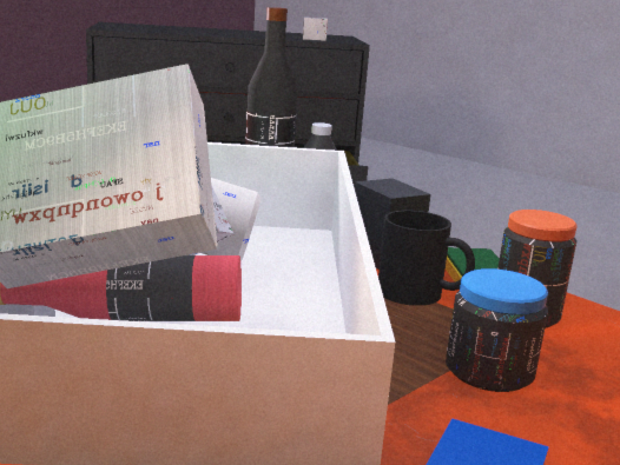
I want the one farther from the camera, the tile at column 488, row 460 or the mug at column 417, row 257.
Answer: The mug.
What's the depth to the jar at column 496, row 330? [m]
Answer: Approx. 0.709 metres.
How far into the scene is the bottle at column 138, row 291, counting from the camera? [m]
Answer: Approx. 0.680 metres.
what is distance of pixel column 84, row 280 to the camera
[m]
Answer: Approx. 0.680 metres.
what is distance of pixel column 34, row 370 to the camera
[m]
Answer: Approx. 0.550 metres.
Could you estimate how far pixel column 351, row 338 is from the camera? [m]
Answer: Approx. 0.549 metres.
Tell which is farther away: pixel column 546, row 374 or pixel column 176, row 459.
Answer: Pixel column 546, row 374.
